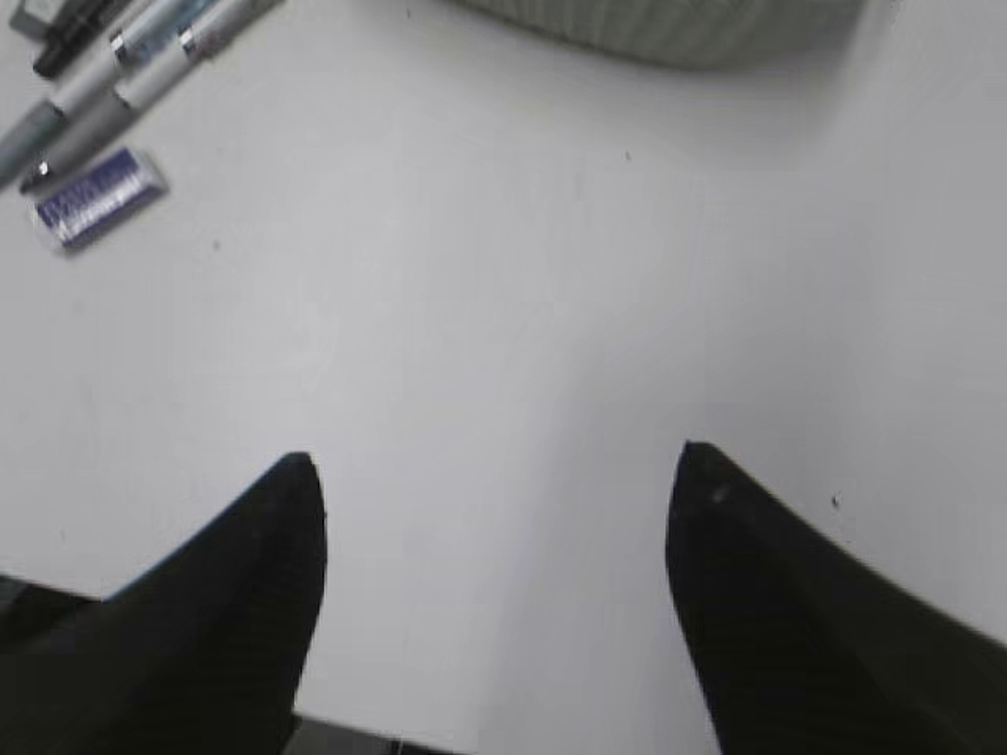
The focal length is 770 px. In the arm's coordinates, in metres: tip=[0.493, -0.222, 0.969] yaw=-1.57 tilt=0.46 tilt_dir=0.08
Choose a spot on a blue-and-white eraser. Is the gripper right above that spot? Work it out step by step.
Blue-and-white eraser: at (95, 195)
Spot straight below the gripper: (508, 428)
Error right in the image: about -0.154 m
Error up in the image: about 0.089 m
Image right, in the arm's axes = (cos(yaw), sin(yaw)) = (cos(-1.57), sin(-1.57)) = (0.001, -1.000)
Image up, in the arm's axes = (-sin(yaw), cos(yaw)) = (1.000, 0.001)
Move = error right * image right + error up * image up = -0.154 * (0.001, -1.000) + 0.089 * (1.000, 0.001) = (0.089, 0.154) m
Target = tip + move = (0.493, -0.222) + (0.089, 0.154) = (0.582, -0.068) m
Length of the move = sqrt(0.089^2 + 0.154^2) = 0.178 m
Lined up (within 0.02 m)? 0.178 >= 0.02, so no
